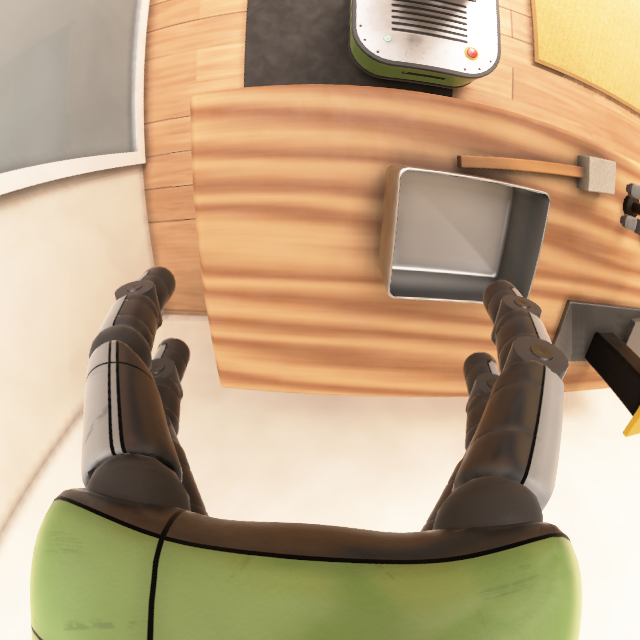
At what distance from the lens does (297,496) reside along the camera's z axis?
65.9cm

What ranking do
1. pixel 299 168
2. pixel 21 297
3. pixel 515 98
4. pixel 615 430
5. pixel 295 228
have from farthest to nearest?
pixel 515 98, pixel 615 430, pixel 21 297, pixel 295 228, pixel 299 168

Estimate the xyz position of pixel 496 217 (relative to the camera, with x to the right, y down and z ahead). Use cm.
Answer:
(23.6, -13.7, 37.0)

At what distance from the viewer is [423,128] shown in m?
0.327

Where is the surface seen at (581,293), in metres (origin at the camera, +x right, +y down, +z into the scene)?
(0.438, -0.044, 0.412)

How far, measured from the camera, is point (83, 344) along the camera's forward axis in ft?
2.769

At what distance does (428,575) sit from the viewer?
0.083 ft

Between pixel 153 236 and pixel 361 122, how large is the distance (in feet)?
3.877

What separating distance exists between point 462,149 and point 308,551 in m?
0.427

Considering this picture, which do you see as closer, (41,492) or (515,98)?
(41,492)

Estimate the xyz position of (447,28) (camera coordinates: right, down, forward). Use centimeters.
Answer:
(36.9, -84.3, 60.4)

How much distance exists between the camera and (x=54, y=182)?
2.074 feet

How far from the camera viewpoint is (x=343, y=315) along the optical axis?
457 mm

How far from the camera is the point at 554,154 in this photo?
318 mm

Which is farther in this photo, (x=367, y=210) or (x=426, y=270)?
(x=426, y=270)

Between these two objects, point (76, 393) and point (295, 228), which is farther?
point (76, 393)

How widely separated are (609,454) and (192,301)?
1.728 meters

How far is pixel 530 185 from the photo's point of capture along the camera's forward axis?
345mm

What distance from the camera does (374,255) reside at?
1.351 feet

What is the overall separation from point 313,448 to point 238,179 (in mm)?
665

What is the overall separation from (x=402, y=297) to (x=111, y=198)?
3.580 feet

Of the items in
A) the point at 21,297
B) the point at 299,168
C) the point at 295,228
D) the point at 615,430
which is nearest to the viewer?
the point at 299,168

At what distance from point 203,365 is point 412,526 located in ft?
2.767
